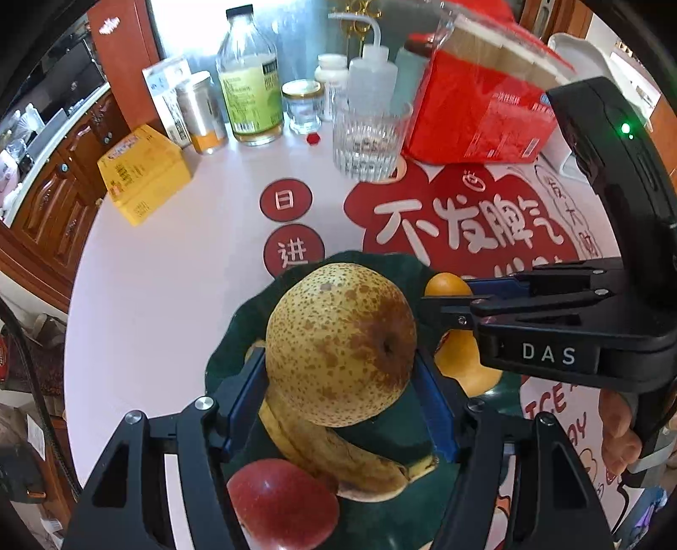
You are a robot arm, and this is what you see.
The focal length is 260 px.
[INFO] pixel (509, 342) observed depth: 7.0 centimeters.
[INFO] nearest pick (pixel (244, 93), the red apple at (282, 504)): The red apple at (282, 504).
[INFO] camera depth of the spotted yellow banana at (339, 457): 13.2 centimeters.
[INFO] pixel (227, 268) distance from lens: 22.4 centimeters.
[INFO] pixel (317, 242) depth value: 23.8 centimeters.
[INFO] pixel (487, 333) z distance from camera: 7.7 centimeters.
[INFO] pixel (348, 226) z-depth: 24.7 centimeters.
[INFO] pixel (433, 106) camera depth: 21.6 centimeters.
